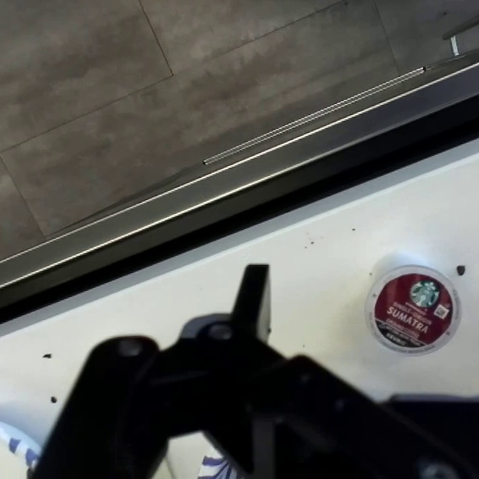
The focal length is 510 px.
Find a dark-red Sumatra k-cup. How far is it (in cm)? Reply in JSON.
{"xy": [414, 310], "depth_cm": 25.7}
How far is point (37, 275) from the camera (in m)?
0.365
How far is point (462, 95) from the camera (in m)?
0.319
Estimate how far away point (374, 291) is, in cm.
25.6
